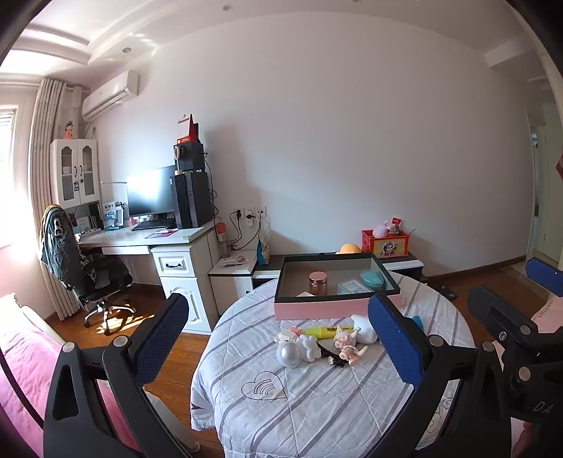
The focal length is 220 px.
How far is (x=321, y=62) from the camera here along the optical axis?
4.354 ft

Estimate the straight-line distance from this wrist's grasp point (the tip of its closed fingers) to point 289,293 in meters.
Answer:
0.439

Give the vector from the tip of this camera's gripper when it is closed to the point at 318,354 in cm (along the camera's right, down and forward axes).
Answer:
(7.1, 17.0, 18.6)

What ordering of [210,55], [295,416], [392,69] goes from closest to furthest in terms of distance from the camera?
1. [295,416]
2. [392,69]
3. [210,55]

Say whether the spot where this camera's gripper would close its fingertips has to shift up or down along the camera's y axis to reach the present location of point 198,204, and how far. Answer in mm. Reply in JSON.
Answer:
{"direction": "up", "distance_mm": 220}

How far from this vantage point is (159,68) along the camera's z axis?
1.425 metres

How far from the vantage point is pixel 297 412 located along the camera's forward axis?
22.3 cm

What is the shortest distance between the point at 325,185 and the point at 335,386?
4.776 feet

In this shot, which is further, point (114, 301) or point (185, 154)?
point (114, 301)

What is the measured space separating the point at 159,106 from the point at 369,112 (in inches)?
71.10

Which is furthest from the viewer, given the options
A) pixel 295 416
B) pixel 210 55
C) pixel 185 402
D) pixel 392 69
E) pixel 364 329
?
pixel 210 55

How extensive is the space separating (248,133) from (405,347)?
168.5 cm

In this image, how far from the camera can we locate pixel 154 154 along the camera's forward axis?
1633 mm

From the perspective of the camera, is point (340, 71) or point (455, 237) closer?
point (340, 71)

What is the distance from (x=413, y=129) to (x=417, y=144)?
0.421ft

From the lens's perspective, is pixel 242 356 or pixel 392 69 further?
pixel 392 69

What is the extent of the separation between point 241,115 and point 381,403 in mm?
1780

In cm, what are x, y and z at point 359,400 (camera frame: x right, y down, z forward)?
(12.1, 24.3, 22.6)

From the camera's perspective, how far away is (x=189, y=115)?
1.293 metres

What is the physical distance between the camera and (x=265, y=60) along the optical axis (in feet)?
4.479

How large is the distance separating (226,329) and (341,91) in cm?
172.7

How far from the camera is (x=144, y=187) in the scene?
1542mm

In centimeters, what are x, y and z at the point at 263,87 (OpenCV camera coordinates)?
(-10.3, -112.9, 143.0)

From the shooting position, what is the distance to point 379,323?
0.300ft

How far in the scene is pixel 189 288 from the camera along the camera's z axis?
1265mm

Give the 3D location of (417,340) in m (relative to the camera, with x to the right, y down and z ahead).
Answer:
(0.055, 0.042, 0.064)

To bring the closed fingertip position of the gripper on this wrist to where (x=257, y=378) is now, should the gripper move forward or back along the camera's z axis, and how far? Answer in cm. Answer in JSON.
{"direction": "forward", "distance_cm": 16.2}
